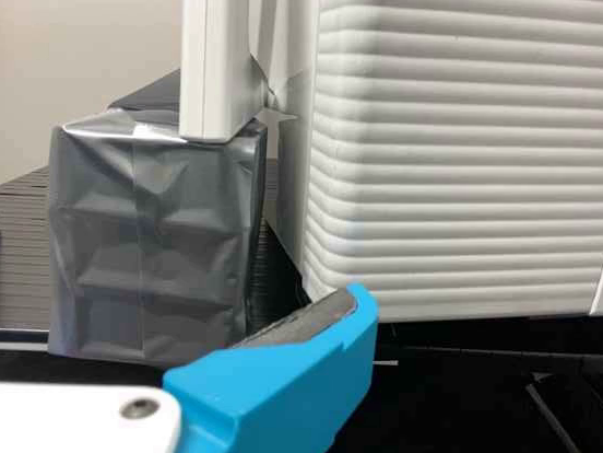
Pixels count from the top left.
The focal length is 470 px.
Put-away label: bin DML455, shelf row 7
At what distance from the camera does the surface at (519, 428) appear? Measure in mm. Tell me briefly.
Looks like 330 millimetres.

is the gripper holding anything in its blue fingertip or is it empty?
The blue fingertip isn't holding anything.

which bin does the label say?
The label says bin DML455.

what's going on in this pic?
A close-up wrist view shows a gripper finger near some boxy objects, with dark surfaces and a plain wall behind them.

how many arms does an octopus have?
An octopus has eight arms.

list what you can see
A shiny grey wrapped block, a white ribbed object, a plain white upright piece, a blue fingertip with a dark grey pad, and a white part with a screw.

